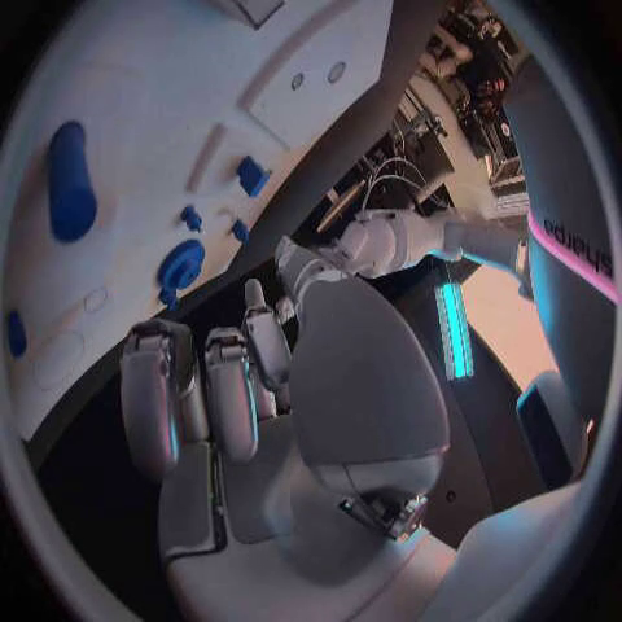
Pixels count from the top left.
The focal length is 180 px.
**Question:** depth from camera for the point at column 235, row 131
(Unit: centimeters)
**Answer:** Somewhere near 9.6 cm.

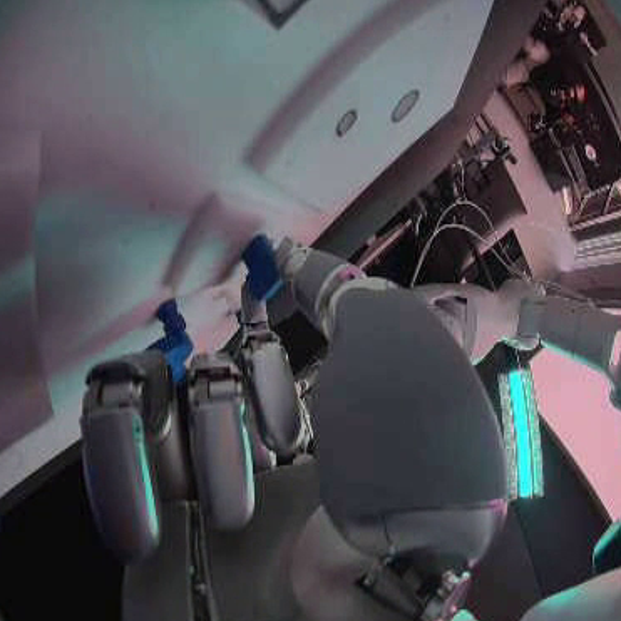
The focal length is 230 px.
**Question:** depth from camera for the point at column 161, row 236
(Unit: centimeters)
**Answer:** Somewhere near 7.7 cm.

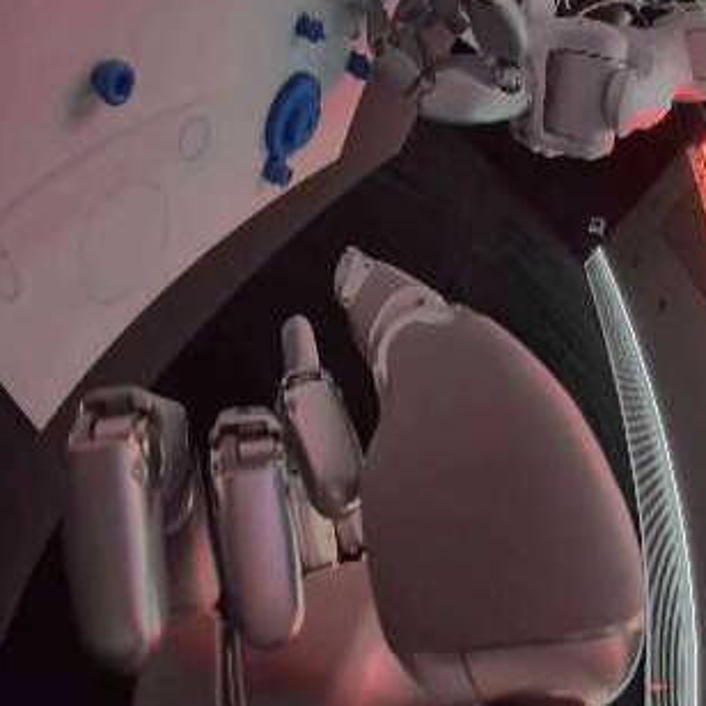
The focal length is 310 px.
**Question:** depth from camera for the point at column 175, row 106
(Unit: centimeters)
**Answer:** Somewhere near 13.0 cm.

